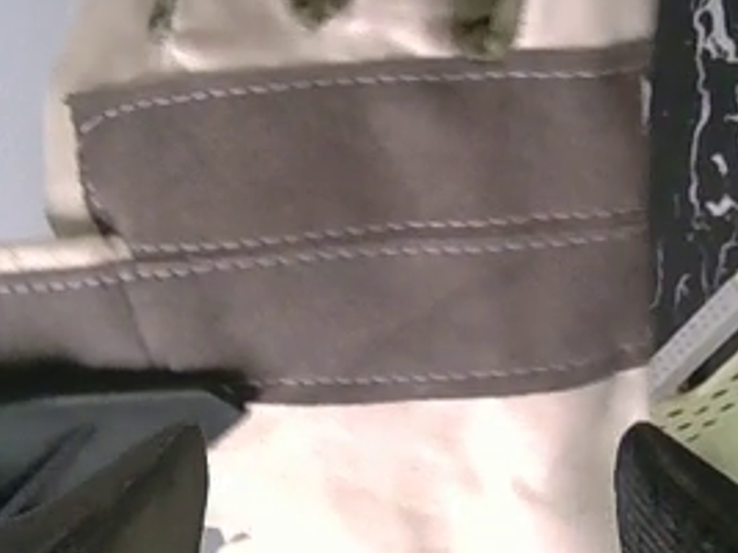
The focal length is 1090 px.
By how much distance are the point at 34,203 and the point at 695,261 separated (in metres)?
0.50

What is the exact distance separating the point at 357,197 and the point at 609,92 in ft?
0.18

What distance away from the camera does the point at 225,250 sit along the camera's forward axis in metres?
0.23

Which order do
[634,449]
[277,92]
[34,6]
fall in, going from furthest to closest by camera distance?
[34,6]
[277,92]
[634,449]

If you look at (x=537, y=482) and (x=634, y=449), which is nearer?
(x=634, y=449)

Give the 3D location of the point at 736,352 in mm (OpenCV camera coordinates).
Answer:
(161, 33, 466)

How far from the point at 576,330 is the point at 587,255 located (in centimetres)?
1.7

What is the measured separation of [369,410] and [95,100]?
87 millimetres

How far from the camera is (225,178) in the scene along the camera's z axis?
225 millimetres

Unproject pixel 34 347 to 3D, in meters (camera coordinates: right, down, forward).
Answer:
(-0.075, 0.016, 0.247)

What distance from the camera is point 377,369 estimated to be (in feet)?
0.78

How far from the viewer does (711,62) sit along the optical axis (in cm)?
51.7

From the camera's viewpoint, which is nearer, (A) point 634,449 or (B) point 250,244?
(A) point 634,449

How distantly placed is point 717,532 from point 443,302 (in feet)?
0.44

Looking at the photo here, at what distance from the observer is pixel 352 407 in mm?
241

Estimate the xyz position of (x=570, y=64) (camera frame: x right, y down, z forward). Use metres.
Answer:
(0.040, -0.042, 0.215)

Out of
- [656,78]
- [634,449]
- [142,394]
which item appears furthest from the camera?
[656,78]

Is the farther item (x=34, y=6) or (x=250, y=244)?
(x=34, y=6)

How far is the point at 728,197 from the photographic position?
20.13 inches

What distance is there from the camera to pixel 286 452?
0.825ft

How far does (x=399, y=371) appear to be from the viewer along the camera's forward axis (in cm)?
23.6

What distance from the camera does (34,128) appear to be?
81.1cm

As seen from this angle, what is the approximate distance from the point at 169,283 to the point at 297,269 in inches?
1.06
